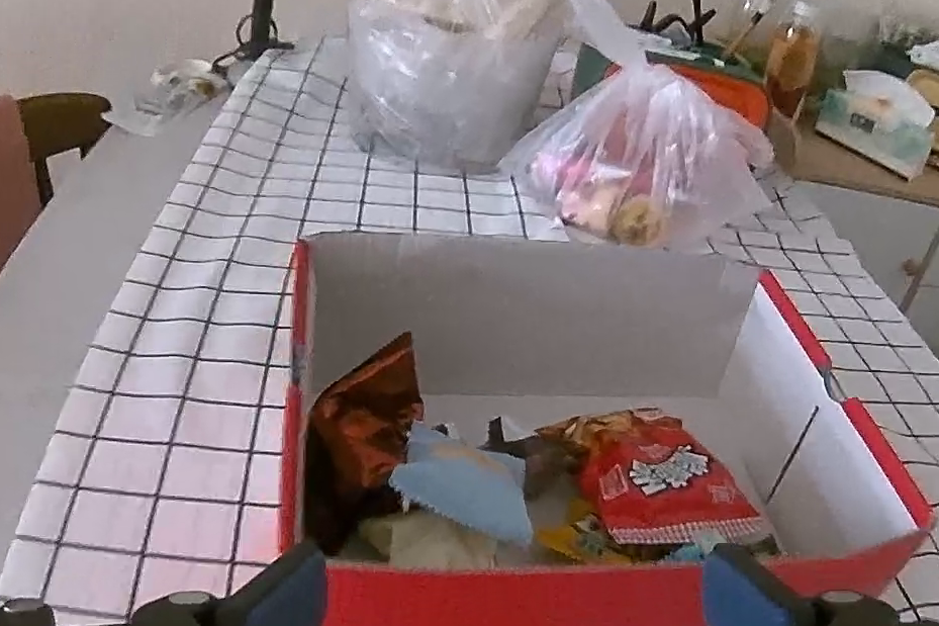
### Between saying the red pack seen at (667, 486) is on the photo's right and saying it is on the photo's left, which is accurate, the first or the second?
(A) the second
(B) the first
(B) the first

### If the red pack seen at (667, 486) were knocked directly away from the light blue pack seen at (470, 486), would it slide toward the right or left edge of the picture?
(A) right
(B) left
(A) right

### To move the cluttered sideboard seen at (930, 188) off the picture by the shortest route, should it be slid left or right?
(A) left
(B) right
(B) right

